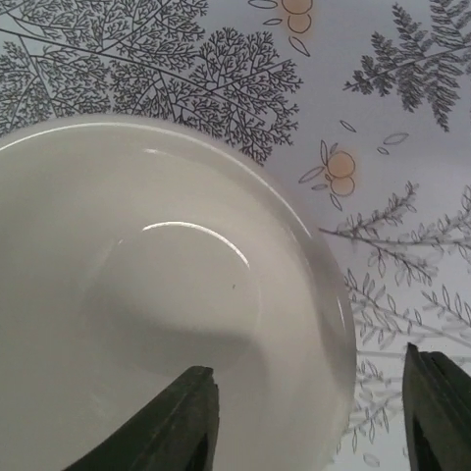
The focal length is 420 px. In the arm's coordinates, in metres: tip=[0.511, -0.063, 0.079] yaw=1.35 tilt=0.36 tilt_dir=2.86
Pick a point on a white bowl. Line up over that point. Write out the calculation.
White bowl: at (111, 260)
Spot straight below the gripper: (306, 339)
Gap right in the image ≈ -0.066 m
Gap up in the image ≈ 0.024 m
Image right, in the arm's axes = (cos(yaw), sin(yaw)) = (cos(1.35), sin(1.35)) = (0.219, 0.976)
Image up, in the arm's axes = (-sin(yaw), cos(yaw)) = (-0.976, 0.219)
Move = gap right × image right + gap up × image up = -0.066 × (0.219, 0.976) + 0.024 × (-0.976, 0.219) = (-0.038, -0.059) m
Target = tip + move = (0.511, -0.063) + (-0.038, -0.059) = (0.473, -0.122) m
Length of the move = √((-0.038)² + (-0.059)²) = 0.070 m
Lined up before the move (within 0.02 m)? 0.070 ≥ 0.02, so no
